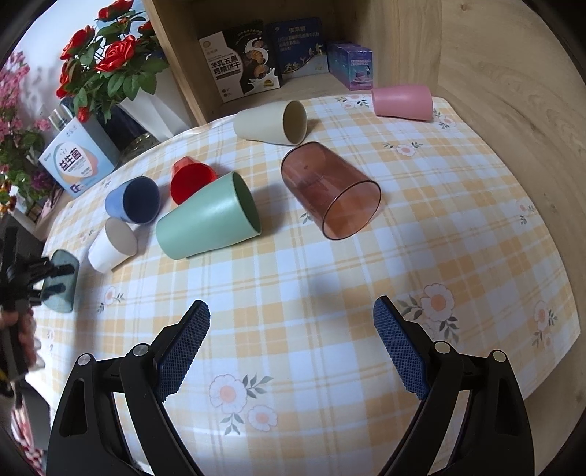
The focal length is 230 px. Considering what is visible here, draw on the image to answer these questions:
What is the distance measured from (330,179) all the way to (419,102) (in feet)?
0.932

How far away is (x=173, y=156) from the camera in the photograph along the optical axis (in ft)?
1.286

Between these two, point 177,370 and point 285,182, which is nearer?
point 177,370

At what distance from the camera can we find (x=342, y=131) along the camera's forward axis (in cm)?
33.4

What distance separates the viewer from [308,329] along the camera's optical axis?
19.2 centimetres

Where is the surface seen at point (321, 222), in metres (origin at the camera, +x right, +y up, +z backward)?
(0.027, 0.019, -0.194)

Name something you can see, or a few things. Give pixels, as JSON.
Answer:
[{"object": "rose pot", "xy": [109, 66]}, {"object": "brown see-through cup", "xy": [329, 190]}]

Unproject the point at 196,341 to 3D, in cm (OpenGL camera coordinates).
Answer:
(-4.4, -4.7, -9.5)

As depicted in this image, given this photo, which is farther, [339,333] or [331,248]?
[331,248]

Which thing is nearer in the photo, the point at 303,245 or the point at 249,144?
the point at 303,245

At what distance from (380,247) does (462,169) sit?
208 mm

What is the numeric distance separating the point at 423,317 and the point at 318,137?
296 millimetres

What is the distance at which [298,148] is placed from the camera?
22.8 cm

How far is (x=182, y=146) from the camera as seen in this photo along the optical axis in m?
0.396

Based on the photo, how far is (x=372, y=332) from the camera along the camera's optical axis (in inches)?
7.05

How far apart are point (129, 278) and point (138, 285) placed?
2.7 centimetres

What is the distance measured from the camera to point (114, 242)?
23.5 centimetres

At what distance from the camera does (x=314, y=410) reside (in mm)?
153
